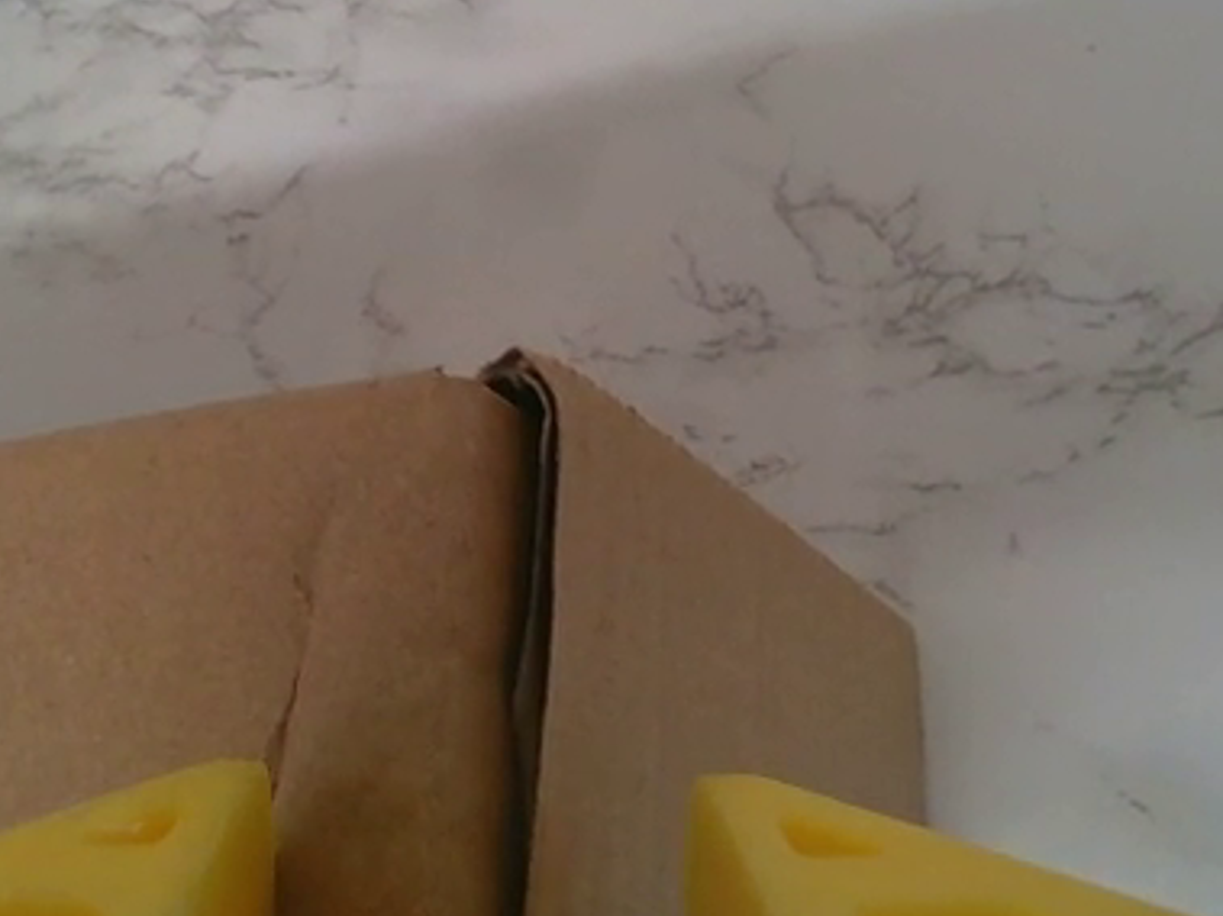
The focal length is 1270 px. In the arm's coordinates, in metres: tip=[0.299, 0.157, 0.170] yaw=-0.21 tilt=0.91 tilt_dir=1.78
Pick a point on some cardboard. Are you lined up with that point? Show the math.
Cardboard: pixel (466, 604)
Spot straight below the gripper: (485, 832)
Error right in the image ≈ 0.001 m
Error up in the image ≈ 0.016 m
Image right, in the arm's axes = (cos(yaw), sin(yaw)) = (cos(-0.21), sin(-0.21)) = (0.978, -0.208)
Image up, in the arm's axes = (-sin(yaw), cos(yaw)) = (0.208, 0.978)
Move = error right × image right + error up × image up = 0.001 × (0.978, -0.208) + 0.016 × (0.208, 0.978) = (0.004, 0.015) m
Goal = tip + move = (0.299, 0.157) + (0.004, 0.015) = (0.303, 0.172) m
Length of the move = √(0.004² + 0.015²) = 0.016 m
Lined up (within 0.02 m)? 0.016 < 0.02, so yes
